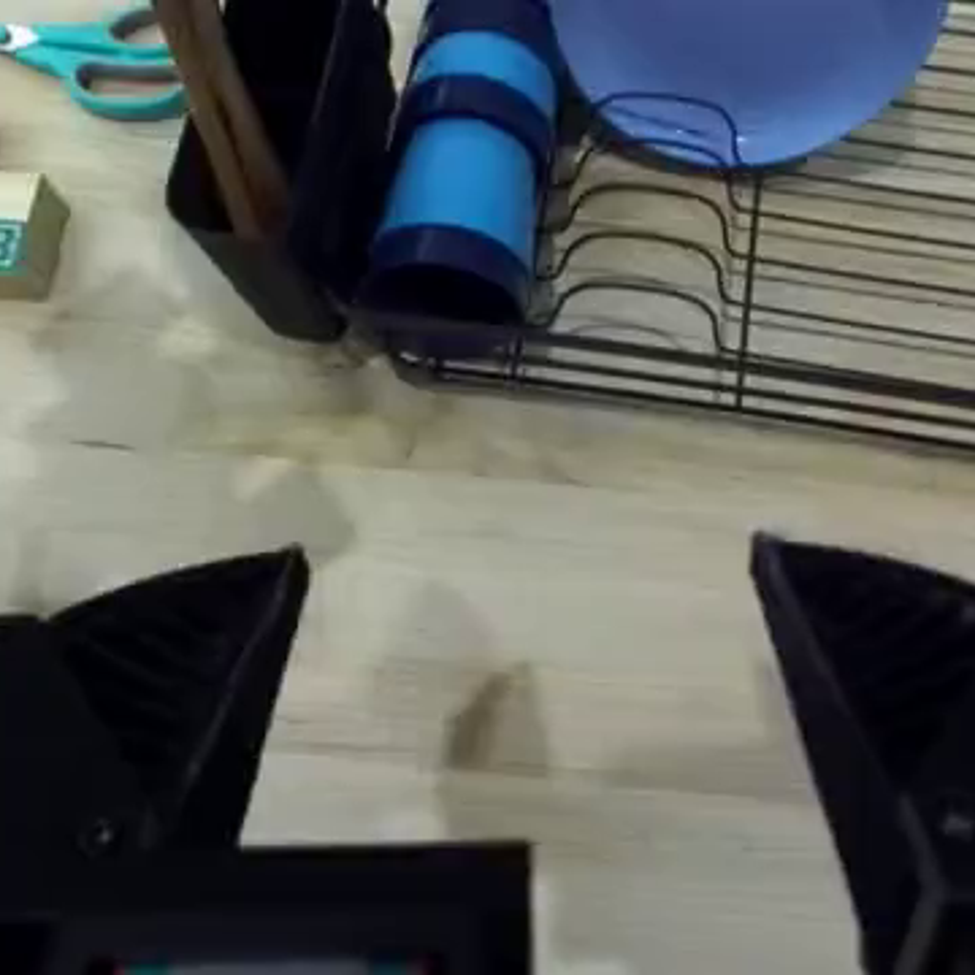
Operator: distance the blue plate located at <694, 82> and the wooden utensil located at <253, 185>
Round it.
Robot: 23cm
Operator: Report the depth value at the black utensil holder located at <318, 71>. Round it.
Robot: 46cm
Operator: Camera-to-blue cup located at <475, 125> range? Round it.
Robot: 45cm
